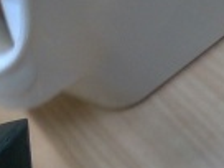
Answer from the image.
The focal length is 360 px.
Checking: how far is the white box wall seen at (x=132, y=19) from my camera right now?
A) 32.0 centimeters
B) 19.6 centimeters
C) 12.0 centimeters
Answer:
C) 12.0 centimeters
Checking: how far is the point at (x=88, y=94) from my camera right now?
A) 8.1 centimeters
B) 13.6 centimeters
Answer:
B) 13.6 centimeters
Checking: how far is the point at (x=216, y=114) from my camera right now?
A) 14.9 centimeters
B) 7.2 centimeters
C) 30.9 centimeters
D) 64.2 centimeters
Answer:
A) 14.9 centimeters
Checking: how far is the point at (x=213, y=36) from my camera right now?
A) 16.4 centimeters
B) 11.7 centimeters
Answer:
A) 16.4 centimeters
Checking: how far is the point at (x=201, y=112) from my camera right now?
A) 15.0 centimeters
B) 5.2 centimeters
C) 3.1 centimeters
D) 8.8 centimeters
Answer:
A) 15.0 centimeters
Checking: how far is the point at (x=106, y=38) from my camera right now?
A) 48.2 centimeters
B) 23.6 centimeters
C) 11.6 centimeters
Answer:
C) 11.6 centimeters
